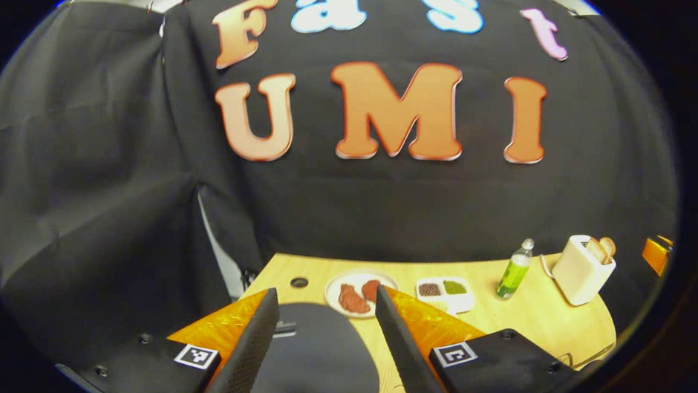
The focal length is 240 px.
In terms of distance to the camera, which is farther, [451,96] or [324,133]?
[324,133]

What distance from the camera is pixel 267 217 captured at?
2.876ft

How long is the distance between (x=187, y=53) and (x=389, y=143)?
0.937m

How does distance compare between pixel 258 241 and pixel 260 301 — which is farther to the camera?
pixel 258 241

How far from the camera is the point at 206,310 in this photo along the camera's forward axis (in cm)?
97.6

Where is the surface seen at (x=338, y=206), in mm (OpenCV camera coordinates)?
(-31, 35, 751)

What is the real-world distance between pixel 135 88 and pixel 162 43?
0.352 meters

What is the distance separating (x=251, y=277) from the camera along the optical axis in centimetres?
116.6

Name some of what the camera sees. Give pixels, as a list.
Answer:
- closed rice cooker (310, 364)

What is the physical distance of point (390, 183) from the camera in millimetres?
677

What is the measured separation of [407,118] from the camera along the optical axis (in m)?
0.587

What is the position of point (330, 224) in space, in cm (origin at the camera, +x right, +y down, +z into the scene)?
(-6.0, 10.8, 79.1)

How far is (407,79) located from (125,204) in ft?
3.136

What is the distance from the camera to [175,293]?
2.481ft

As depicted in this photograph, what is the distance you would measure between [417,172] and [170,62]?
1.107 m

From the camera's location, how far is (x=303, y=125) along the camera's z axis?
0.675 m

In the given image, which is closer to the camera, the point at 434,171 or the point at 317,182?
the point at 434,171

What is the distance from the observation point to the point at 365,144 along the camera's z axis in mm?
644
